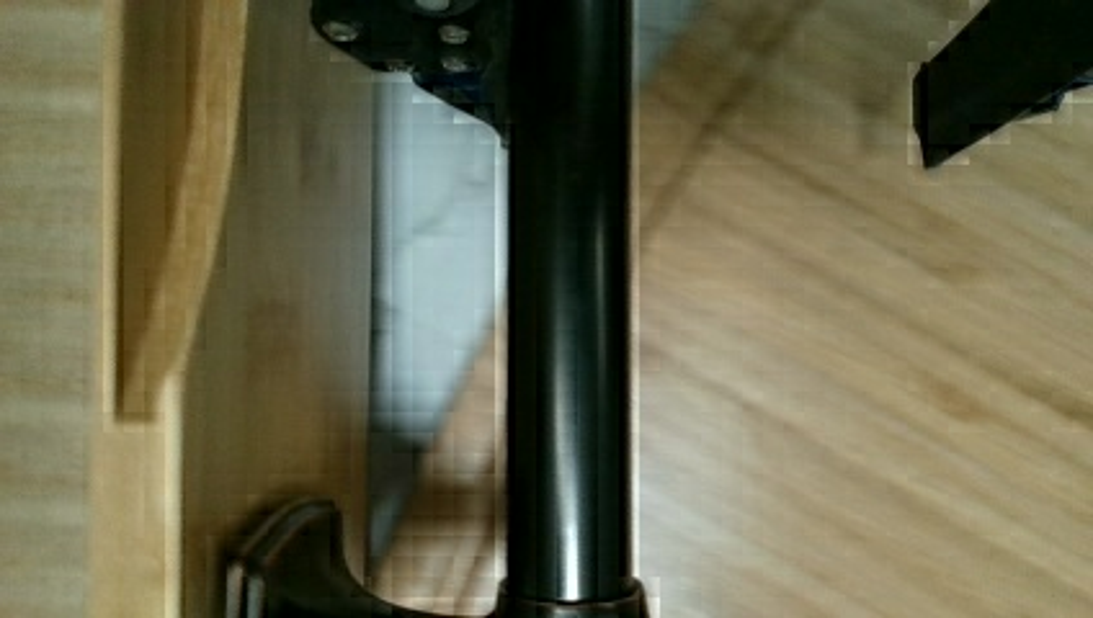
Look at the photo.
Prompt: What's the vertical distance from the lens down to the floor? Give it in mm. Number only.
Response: 205

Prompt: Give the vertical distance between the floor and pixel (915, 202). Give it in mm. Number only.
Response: 0

